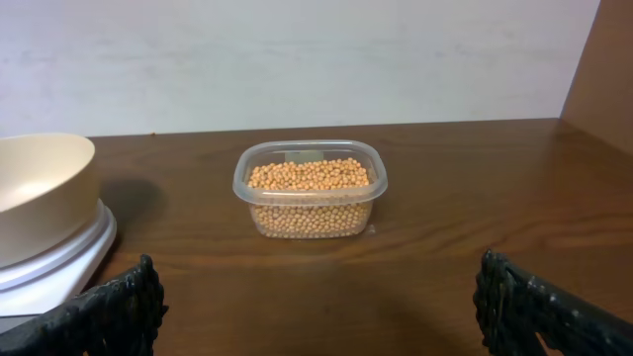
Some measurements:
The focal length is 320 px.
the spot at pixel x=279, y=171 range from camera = 14 in
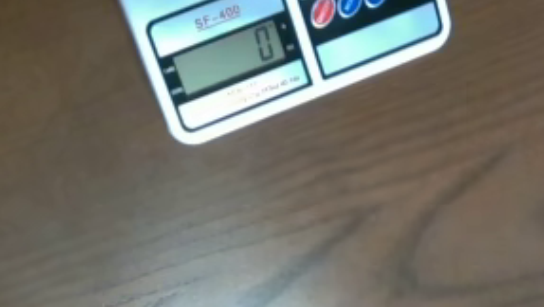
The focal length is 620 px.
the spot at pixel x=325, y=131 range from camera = 13 in
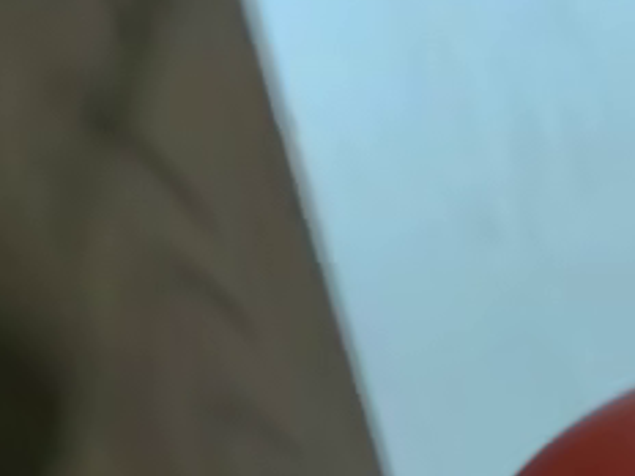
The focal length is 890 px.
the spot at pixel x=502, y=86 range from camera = 14 in
